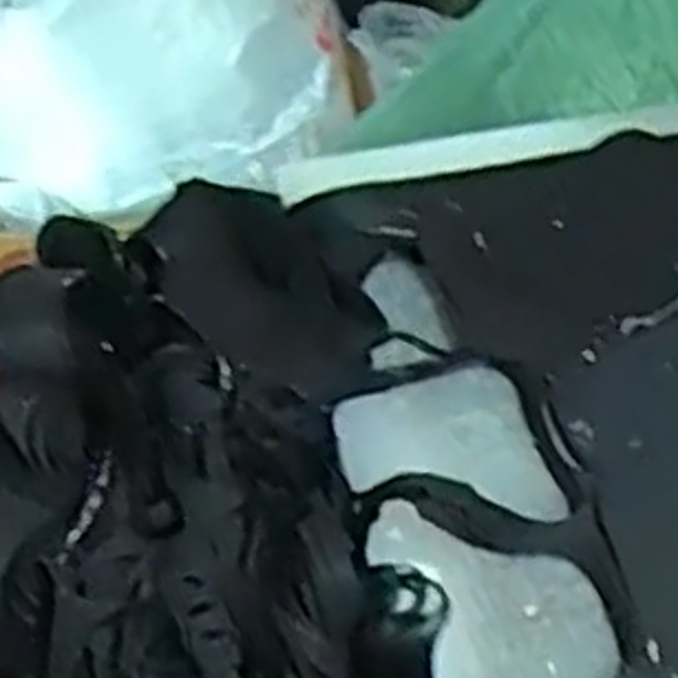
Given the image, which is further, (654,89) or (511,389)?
(654,89)

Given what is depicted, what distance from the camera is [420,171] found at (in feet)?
2.31

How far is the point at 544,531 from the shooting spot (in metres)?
0.54

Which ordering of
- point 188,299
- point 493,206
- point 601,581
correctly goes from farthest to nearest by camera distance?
point 493,206
point 188,299
point 601,581

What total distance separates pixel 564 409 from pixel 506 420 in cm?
2.6

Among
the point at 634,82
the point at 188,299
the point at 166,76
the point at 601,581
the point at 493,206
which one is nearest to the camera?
the point at 601,581

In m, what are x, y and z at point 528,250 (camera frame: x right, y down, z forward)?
(0.096, -0.045, 0.657)

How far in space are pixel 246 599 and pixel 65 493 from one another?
0.306ft

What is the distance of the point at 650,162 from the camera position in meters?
0.69

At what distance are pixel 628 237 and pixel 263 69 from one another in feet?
2.87

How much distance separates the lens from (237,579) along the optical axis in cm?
51.1

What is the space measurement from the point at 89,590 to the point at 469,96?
479mm

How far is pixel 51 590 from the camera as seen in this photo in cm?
49.9

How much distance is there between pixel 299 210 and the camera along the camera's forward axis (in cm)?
67.0

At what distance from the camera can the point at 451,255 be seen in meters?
0.66

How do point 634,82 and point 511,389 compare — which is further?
point 634,82

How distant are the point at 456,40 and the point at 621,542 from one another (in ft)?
1.50

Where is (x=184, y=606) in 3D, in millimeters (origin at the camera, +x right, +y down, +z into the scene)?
(-60, 103, 501)

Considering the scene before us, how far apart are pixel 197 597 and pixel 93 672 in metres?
0.05

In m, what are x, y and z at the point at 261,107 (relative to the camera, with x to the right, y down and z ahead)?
(-0.082, -0.247, 1.389)

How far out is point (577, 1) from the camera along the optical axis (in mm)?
796

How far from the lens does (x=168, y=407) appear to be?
0.55 m
